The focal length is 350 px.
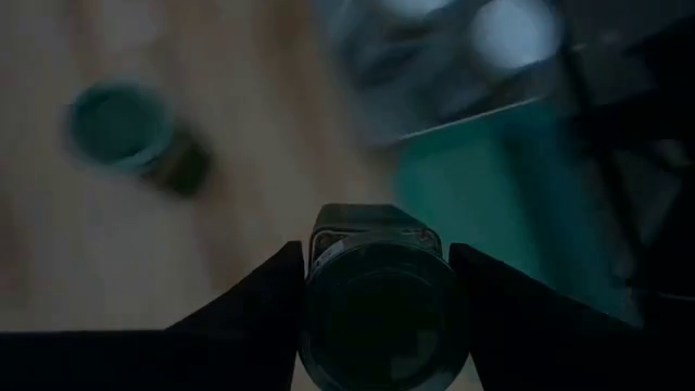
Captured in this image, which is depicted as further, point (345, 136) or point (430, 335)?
point (345, 136)

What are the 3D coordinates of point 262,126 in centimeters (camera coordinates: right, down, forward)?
(-7.0, -5.7, 28.1)

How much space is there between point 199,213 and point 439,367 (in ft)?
0.75

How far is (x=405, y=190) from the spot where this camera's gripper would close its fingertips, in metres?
0.20

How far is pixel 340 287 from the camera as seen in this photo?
0.274 feet

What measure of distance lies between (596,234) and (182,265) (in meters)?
0.31

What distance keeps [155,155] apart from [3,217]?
6.57 inches

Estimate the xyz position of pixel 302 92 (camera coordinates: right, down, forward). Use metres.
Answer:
(-0.039, -0.086, 0.290)

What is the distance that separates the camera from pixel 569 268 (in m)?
0.29

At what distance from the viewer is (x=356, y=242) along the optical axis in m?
0.09

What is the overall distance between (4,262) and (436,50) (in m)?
0.33

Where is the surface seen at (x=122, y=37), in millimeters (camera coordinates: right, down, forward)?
(-173, -122, 265)

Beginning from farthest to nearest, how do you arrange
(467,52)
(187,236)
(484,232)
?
(484,232) > (187,236) > (467,52)

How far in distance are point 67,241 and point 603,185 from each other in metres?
1.61

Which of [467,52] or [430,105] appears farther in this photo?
[430,105]

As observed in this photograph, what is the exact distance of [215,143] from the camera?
273 millimetres

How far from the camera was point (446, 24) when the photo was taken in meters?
0.23

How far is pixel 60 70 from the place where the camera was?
25.5 cm

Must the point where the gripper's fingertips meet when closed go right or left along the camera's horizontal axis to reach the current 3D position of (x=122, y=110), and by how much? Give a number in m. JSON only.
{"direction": "left", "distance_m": 0.116}

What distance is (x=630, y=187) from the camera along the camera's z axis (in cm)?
136.7

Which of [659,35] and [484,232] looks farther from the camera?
[659,35]

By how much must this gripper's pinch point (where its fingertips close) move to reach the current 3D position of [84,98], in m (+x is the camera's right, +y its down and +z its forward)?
(-0.132, -0.064, 0.051)

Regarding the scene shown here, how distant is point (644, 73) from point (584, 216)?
1647mm

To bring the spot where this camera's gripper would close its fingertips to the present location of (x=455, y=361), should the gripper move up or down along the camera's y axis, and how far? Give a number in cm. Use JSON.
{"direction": "down", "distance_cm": 2.2}

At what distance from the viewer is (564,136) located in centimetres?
25.9

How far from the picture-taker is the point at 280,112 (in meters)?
0.28

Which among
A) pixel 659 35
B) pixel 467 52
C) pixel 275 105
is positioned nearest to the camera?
pixel 467 52
